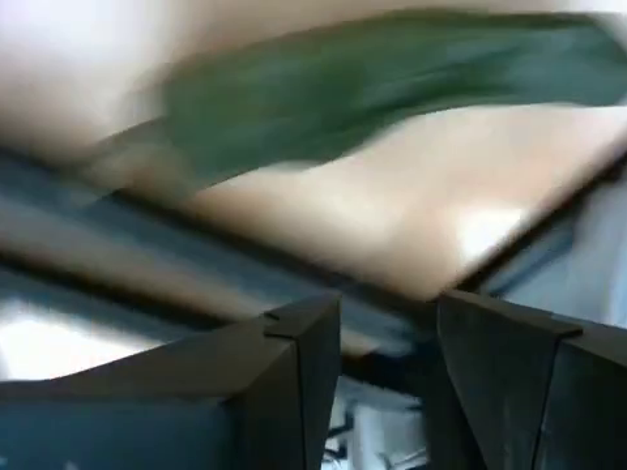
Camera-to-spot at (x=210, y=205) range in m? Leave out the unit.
0.150
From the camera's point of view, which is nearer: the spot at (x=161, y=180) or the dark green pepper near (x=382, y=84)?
dark green pepper near (x=382, y=84)
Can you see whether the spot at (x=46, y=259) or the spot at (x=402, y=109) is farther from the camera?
spot at (x=46, y=259)
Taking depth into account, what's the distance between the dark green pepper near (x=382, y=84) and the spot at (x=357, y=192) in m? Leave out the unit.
0.047
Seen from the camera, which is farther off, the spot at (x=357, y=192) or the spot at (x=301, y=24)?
spot at (x=357, y=192)
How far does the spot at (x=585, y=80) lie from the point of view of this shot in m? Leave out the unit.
0.123
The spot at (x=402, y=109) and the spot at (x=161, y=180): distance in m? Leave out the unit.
0.078
